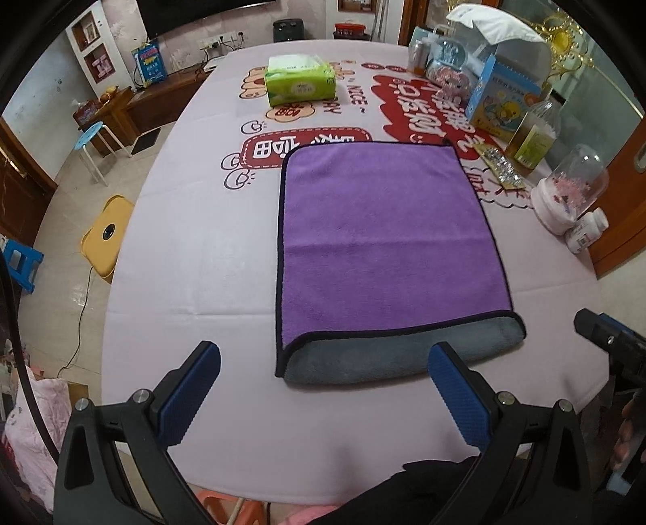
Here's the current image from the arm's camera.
the spot at column 391, row 411 or the spot at column 312, row 244 farther away ... spot at column 312, row 244
the spot at column 322, row 389 camera depth (cm) ... 23.5
the spot at column 354, row 456 z-depth (cm) ... 20.7
lens-to-spot at column 418, row 220 distance (cm) ... 30.2
